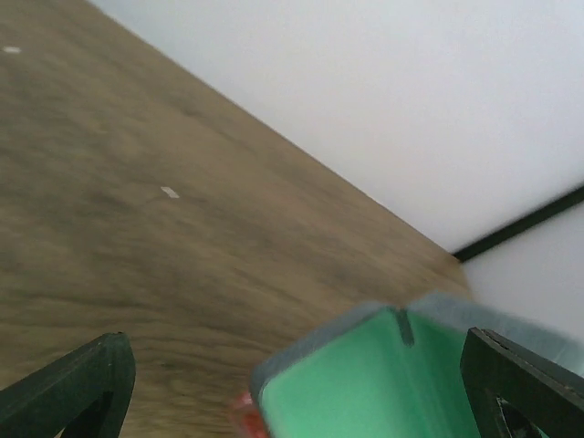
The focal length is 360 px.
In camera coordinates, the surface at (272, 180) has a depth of 0.500 m.
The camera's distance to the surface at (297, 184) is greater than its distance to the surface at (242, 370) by 0.239 m.
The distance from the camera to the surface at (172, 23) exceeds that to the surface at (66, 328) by 0.256 m.
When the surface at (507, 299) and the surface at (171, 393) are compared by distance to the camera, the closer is the surface at (171, 393).
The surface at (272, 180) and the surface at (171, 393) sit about 0.312 m from each other.
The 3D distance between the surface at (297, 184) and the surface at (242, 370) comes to 0.304 m.
